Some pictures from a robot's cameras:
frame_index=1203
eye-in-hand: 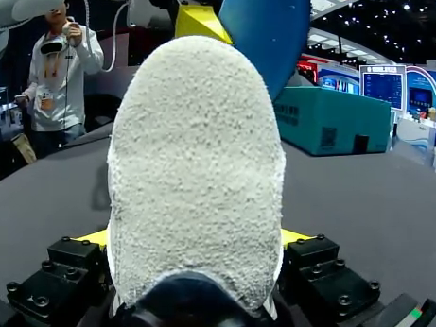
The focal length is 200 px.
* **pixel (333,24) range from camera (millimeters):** 4951
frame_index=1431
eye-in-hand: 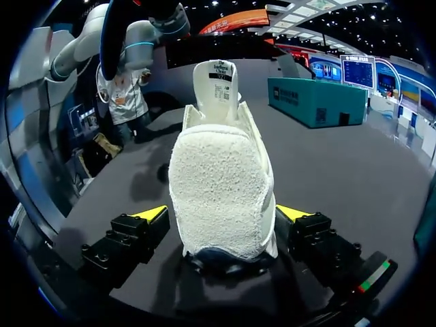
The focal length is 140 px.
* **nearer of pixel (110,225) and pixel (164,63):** pixel (110,225)
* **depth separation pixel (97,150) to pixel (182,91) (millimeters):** 984
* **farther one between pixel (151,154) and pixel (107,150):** pixel (107,150)
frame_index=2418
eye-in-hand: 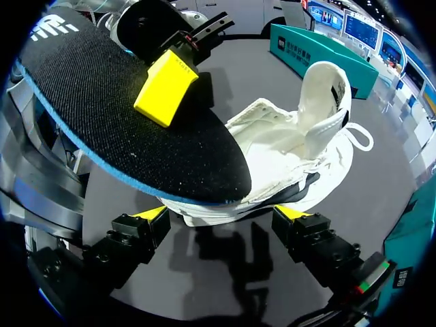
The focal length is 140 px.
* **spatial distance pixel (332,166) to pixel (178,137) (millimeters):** 177
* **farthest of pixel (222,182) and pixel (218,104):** pixel (218,104)
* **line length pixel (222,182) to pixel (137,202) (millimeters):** 194
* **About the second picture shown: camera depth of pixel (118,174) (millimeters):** 283
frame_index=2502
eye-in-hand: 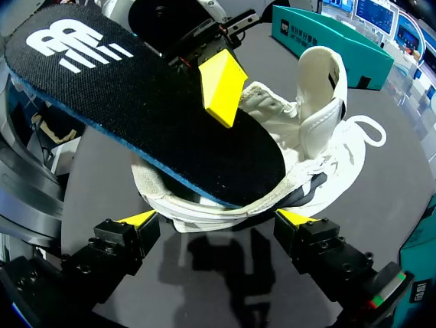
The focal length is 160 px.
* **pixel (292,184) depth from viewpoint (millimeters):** 99
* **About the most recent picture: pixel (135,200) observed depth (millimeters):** 209
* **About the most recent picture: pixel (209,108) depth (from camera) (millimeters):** 74
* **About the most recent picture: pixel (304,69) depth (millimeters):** 101
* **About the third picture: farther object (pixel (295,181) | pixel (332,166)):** pixel (332,166)
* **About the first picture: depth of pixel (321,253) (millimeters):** 70
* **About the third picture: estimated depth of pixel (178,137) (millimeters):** 70
